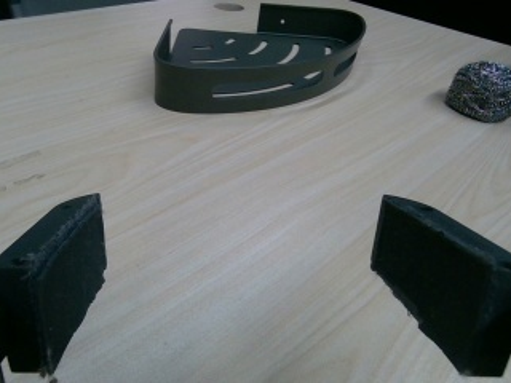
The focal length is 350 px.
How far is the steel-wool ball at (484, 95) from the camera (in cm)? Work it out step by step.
Actual span ≈ 5.1 cm
Edge pixels: (475, 118), (498, 64)
Span in pixels = √((498 − 475)² + (118 − 64)²) = 59 px
Depth = focal length × actual span ÷ span in pixels = 350 × 5.1 ÷ 59 = 30.3 cm
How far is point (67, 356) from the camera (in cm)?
14.8
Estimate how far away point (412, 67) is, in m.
0.408
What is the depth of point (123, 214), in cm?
21.0
